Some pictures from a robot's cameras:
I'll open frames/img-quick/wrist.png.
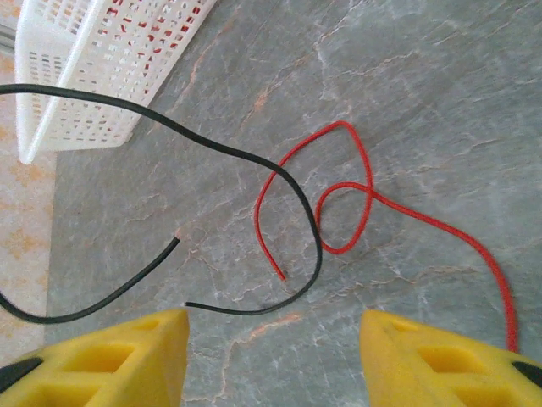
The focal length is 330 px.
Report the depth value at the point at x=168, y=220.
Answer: That's 0.344 metres.
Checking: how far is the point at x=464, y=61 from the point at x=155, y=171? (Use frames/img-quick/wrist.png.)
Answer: It's about 0.310 metres.
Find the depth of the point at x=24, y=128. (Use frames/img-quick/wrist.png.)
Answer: It's about 0.380 metres away.
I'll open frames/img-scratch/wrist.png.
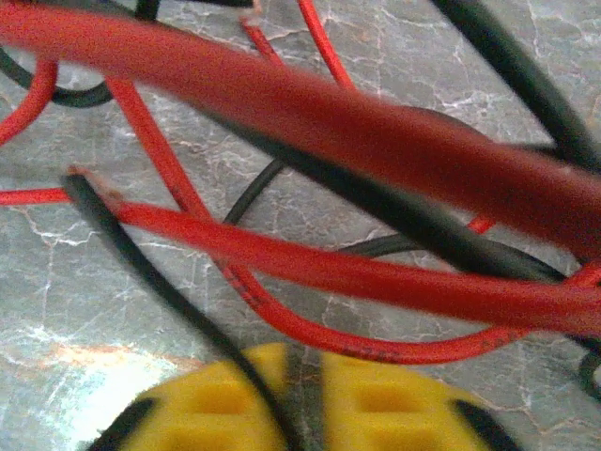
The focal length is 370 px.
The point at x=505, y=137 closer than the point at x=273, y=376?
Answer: No.
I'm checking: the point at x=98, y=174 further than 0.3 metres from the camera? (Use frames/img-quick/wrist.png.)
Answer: Yes.
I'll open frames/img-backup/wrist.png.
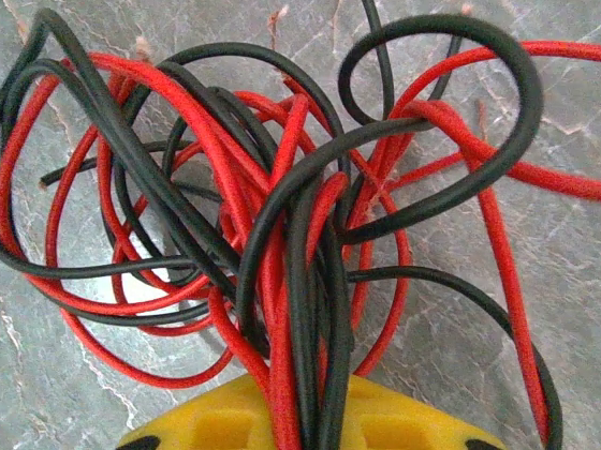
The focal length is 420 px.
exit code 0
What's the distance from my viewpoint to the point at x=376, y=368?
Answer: It's about 0.136 metres away.
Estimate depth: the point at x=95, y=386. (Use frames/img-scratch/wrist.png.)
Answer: Roughly 0.092 metres from the viewpoint.
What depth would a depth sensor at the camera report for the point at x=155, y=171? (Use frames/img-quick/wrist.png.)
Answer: Approximately 0.372 metres.
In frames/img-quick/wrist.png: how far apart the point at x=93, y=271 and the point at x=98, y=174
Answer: roughly 0.140 metres
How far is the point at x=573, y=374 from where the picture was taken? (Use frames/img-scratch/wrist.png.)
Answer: About 0.102 metres from the camera.
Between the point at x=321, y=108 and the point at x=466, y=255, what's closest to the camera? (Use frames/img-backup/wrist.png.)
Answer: The point at x=321, y=108 is closest.
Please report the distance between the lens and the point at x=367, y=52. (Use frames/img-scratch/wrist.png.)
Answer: 0.099 metres, roughly.
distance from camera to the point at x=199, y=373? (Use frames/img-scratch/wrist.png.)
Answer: Depth: 0.073 metres.
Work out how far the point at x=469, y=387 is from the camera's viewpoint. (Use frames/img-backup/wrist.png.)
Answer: The point at x=469, y=387 sits about 0.129 metres away.
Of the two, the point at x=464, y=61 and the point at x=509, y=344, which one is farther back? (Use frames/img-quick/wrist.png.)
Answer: The point at x=464, y=61 is farther.
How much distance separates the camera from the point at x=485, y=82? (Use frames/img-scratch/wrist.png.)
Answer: Looks like 0.101 metres.
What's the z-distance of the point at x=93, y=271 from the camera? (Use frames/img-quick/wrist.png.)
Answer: Approximately 0.459 metres.
